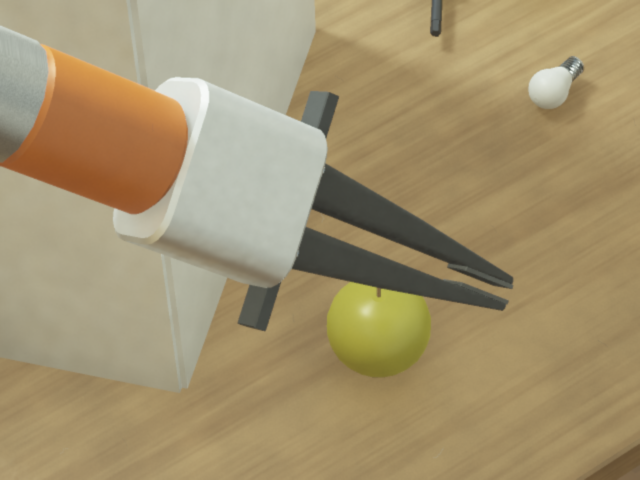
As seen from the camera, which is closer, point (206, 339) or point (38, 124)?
point (38, 124)

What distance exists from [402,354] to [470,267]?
1.061 ft

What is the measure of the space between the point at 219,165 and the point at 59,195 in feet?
1.099

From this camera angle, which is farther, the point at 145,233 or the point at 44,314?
the point at 44,314

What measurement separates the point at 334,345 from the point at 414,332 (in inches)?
1.91

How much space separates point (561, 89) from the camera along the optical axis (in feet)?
4.261

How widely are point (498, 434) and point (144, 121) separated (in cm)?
49.2

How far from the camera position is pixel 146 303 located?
3.661ft

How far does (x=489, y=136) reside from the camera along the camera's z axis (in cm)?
130.2

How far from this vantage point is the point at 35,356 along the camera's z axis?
118.8cm

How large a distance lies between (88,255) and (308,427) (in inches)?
6.74

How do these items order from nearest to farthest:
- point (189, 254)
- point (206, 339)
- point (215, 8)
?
point (189, 254), point (215, 8), point (206, 339)

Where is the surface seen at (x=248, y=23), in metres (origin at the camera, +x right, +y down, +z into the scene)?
(-0.042, -0.127, 1.166)

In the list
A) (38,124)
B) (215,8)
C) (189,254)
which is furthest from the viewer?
(215,8)

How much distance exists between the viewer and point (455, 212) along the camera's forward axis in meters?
1.262

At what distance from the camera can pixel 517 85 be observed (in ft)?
4.365

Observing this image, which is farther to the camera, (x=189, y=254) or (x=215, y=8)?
(x=215, y=8)

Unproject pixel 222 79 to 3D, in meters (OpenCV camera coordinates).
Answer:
(-0.055, -0.091, 1.128)

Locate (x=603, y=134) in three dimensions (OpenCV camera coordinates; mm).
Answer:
(186, -69, 1301)

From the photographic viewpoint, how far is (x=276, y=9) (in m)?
1.233

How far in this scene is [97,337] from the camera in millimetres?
1155

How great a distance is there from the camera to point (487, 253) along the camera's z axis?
1.240m

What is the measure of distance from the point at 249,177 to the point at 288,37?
546mm
